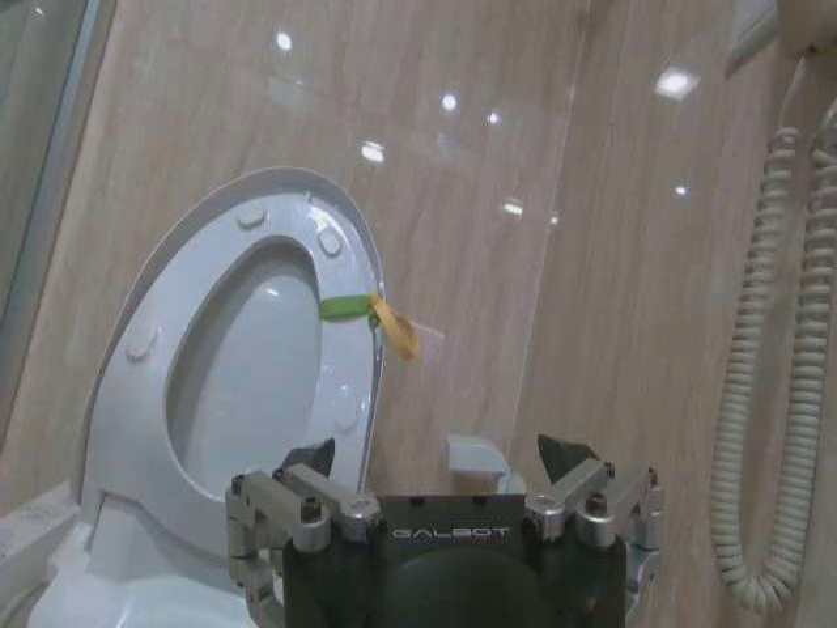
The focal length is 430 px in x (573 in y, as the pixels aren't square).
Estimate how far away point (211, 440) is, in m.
0.64
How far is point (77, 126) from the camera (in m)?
0.94
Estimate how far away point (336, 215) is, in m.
0.70
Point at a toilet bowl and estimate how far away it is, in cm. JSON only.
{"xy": [225, 373], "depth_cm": 65.3}
